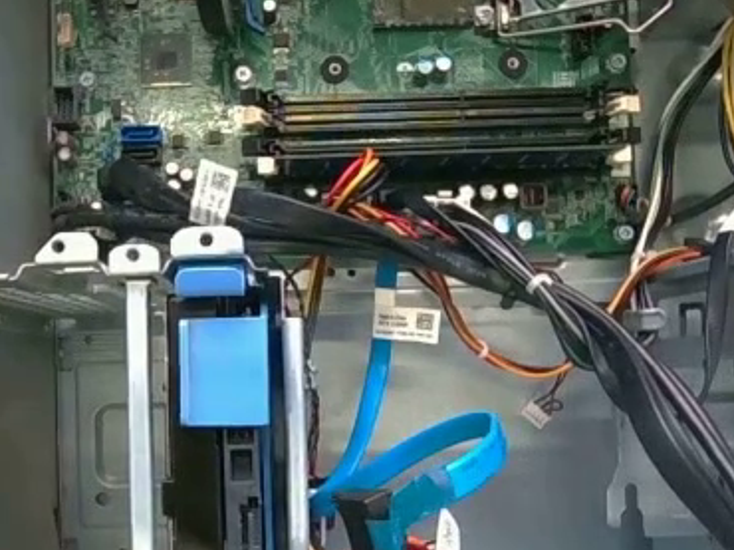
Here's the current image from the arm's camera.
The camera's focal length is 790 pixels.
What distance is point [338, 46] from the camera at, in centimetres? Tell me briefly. That's 34.2 centimetres.
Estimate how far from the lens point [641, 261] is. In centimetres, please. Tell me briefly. Estimated at 33.0 centimetres.
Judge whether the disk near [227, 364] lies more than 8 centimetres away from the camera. yes
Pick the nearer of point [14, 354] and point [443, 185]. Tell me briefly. The nearer one is point [14, 354].
